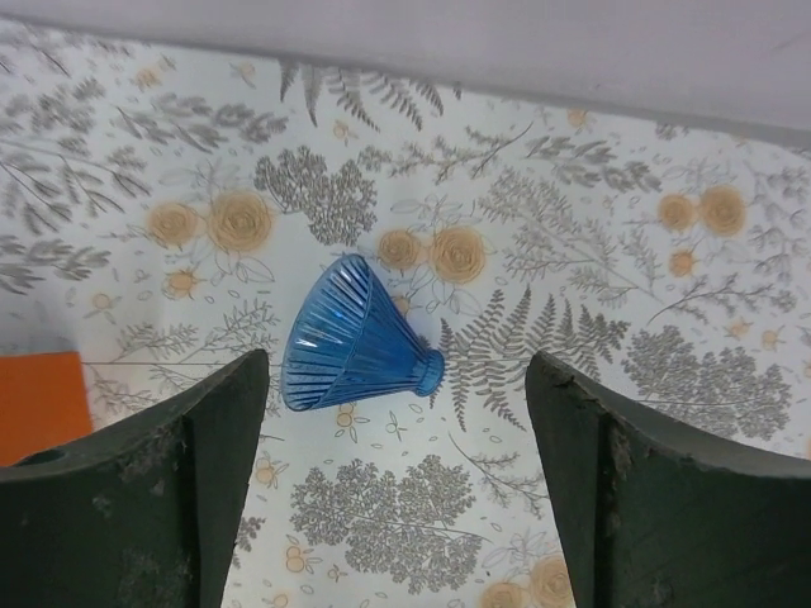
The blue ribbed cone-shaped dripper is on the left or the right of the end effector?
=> Left.
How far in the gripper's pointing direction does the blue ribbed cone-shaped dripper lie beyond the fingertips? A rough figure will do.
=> Approximately 7 centimetres.
